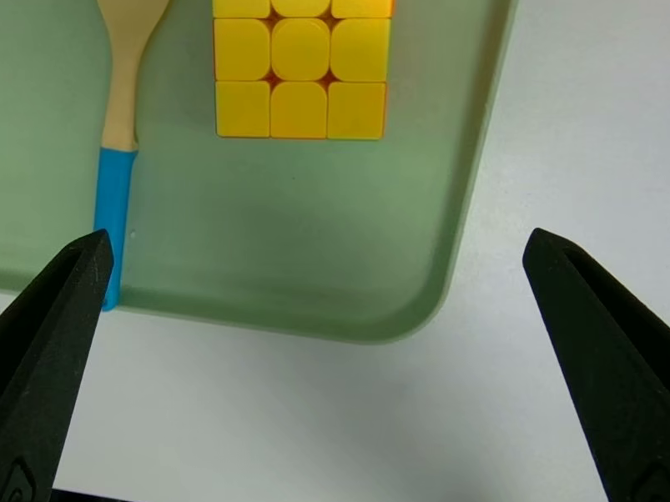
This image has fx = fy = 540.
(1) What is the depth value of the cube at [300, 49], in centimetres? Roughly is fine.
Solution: About 17 centimetres from the camera.
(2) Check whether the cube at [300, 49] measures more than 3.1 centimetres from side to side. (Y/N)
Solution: N
